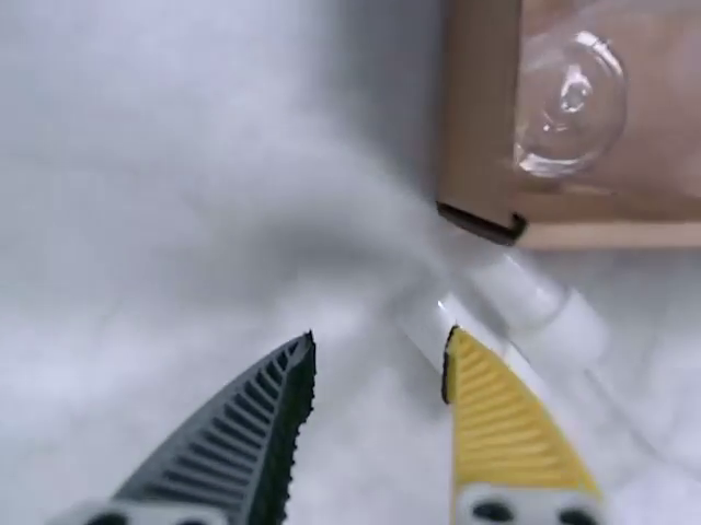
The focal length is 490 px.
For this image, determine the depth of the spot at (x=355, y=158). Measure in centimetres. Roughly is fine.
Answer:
About 14 centimetres.
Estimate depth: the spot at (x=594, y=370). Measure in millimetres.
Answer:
About 159 millimetres.
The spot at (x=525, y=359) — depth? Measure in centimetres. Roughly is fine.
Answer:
About 16 centimetres.
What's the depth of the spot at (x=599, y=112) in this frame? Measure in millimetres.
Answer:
About 142 millimetres.
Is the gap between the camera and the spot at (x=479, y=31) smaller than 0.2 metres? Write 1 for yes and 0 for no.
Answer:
1
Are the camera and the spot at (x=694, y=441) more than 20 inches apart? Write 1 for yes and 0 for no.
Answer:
0
